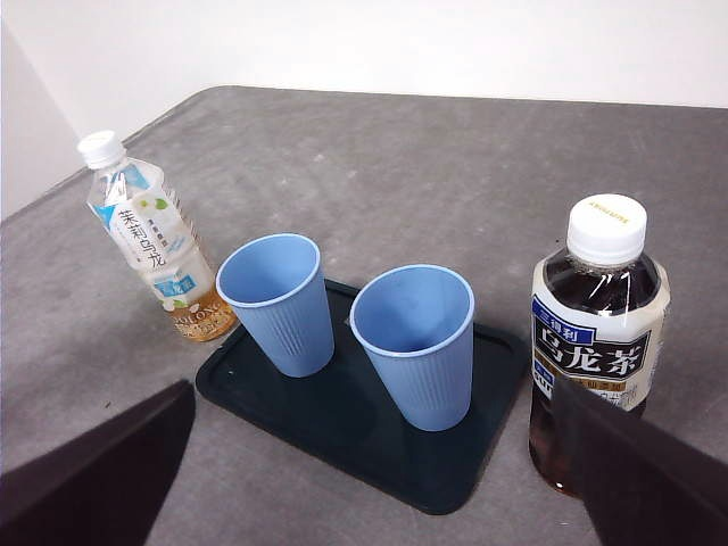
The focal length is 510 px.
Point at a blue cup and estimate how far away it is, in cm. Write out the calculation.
Position in the image: (271, 278)
Opposite edges: (248, 244), (332, 354)
Apparent size = sqrt((332 - 248)^2 + (354 - 244)^2) = 138 px
Real size ≈ 12.0 cm
Depth = focal length * real size / apparent size = 510 * 12.0 / 138 = 44.3 cm
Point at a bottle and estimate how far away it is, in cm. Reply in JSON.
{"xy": [132, 201], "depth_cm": 40.1}
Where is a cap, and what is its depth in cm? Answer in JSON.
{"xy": [607, 222], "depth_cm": 21.9}
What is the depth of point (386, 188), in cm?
64.4
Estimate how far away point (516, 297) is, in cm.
47.2
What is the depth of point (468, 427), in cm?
38.3
